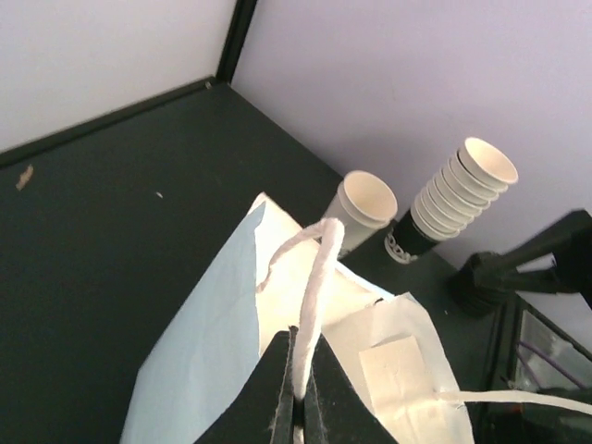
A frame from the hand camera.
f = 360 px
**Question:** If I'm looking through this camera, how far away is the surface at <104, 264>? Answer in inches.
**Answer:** It's 17.2 in away.

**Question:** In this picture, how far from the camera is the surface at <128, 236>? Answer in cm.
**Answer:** Somewhere near 46.9 cm.

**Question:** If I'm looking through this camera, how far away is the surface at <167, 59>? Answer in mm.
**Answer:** Looks like 620 mm.

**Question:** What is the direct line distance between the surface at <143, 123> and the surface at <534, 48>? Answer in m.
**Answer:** That's roughly 0.604 m.

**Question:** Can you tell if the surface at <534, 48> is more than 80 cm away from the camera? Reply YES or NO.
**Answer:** NO

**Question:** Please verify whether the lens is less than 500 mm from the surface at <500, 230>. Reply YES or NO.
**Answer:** NO

